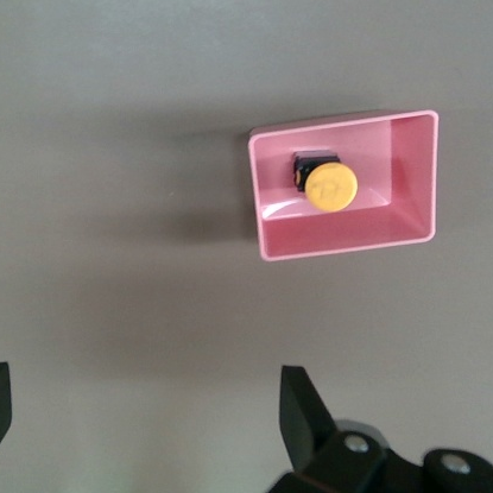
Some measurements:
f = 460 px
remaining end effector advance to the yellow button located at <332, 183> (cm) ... 19.4
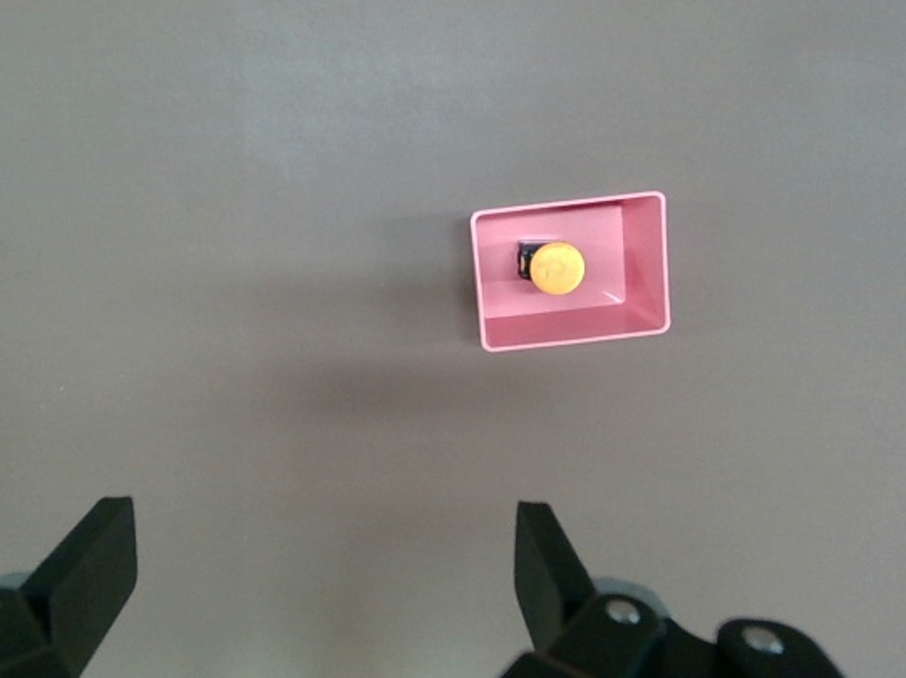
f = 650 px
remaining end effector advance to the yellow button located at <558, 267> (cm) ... 31.3
